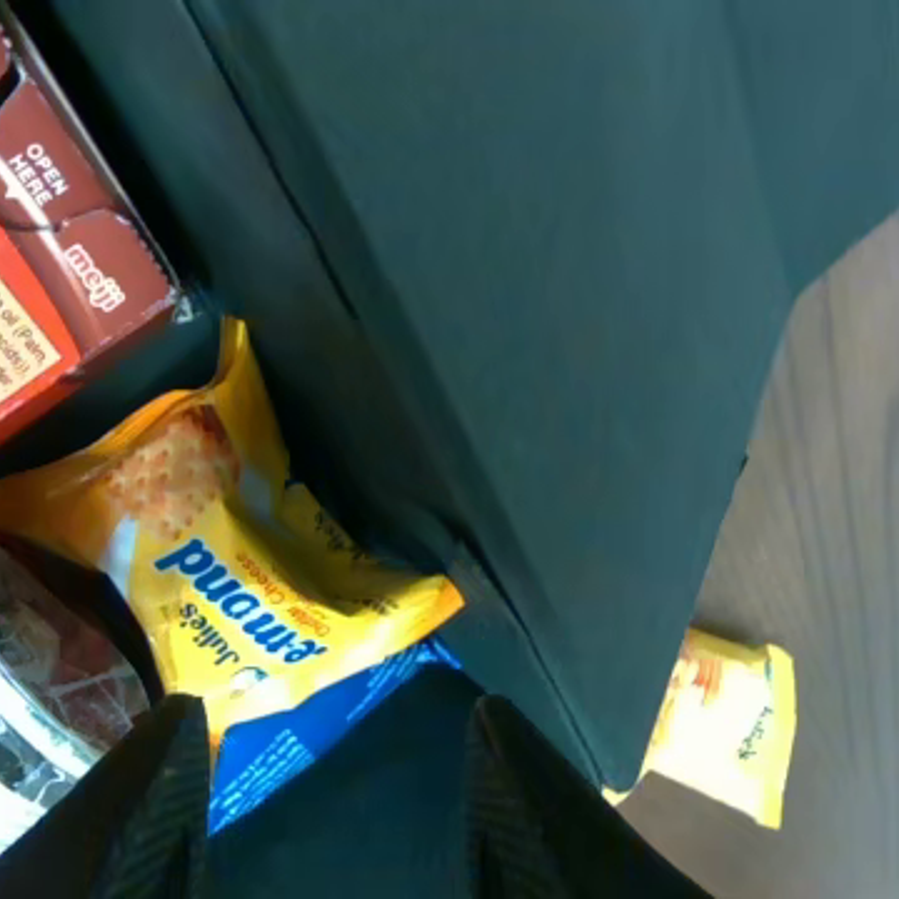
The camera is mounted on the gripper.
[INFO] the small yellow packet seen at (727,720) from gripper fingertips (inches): 9.4
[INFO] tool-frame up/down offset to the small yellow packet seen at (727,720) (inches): 5.3 down
